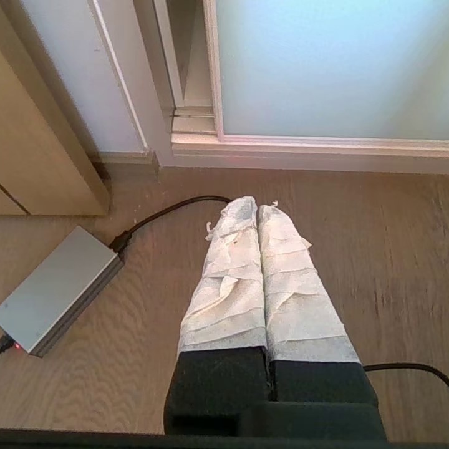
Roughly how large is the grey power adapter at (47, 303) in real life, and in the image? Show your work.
True span ≈ 20.6 cm
Opposite edges: (13, 339), (105, 245)
Apparent span = √((105 - 13)² + (339 - 245)²) = 132 px
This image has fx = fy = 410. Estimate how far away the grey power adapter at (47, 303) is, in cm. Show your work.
Depth = focal length × true span / apparent span = 410 × 20.6 / 132 = 64.0 cm
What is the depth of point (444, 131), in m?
0.73
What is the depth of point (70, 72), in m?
0.59
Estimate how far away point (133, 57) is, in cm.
58.0
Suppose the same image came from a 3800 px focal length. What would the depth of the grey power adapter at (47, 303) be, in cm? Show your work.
Depth = focal length × true span / apparent span = 3800 × 20.6 / 132 = 593.0 cm
